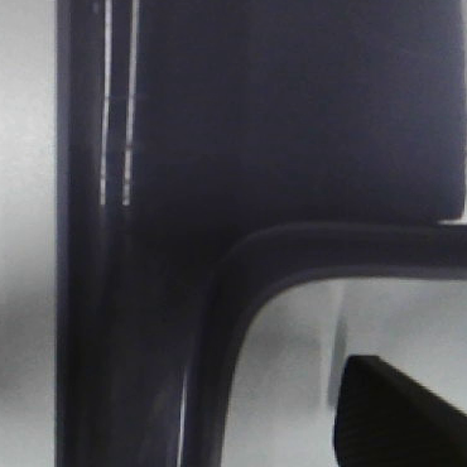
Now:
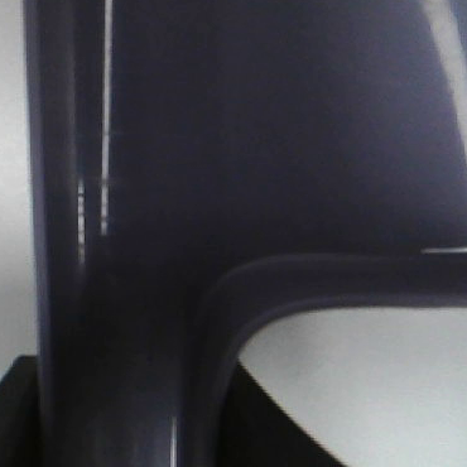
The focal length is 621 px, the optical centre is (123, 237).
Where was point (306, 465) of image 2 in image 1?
on the gripper
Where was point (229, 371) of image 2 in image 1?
on the gripper
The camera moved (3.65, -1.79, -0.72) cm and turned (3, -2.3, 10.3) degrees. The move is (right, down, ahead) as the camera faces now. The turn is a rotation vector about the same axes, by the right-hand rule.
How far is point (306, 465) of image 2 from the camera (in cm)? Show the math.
Same point in image 1: it moves with the camera, so can't triangulate
Estimated depth ≈ 8.1 cm
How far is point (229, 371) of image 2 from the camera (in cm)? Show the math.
Same point in image 1: it moves with the camera, so can't triangulate
Estimated depth ≈ 10.9 cm
